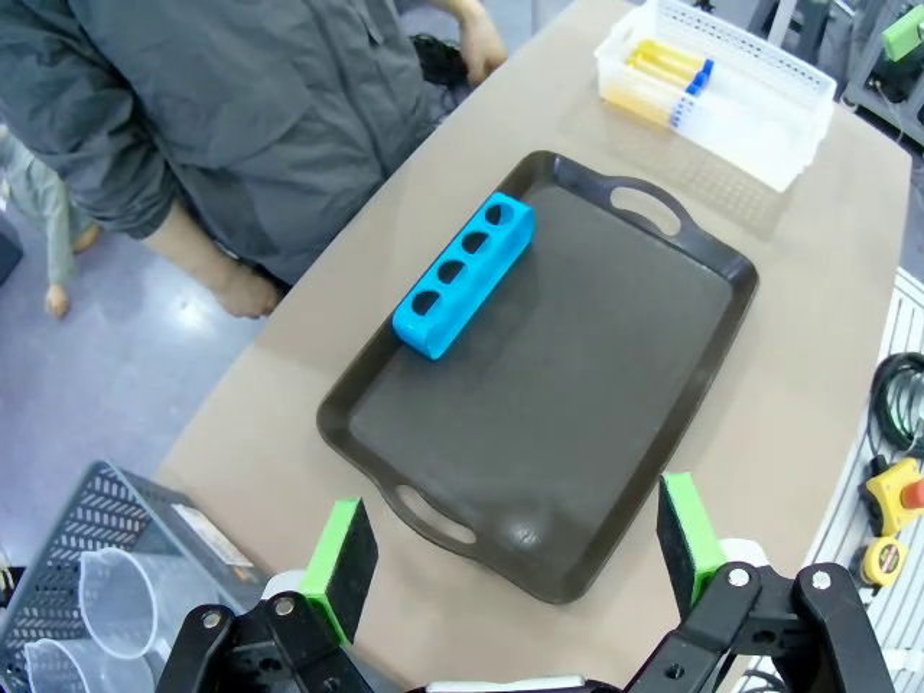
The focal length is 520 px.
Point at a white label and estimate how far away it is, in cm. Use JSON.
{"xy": [225, 556], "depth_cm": 40.3}
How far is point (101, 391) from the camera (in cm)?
156.1
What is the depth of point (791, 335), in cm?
48.3
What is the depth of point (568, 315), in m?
0.507
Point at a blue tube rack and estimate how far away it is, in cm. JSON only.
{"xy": [441, 303], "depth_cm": 46.0}
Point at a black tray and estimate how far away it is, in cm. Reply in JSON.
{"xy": [540, 432], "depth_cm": 46.8}
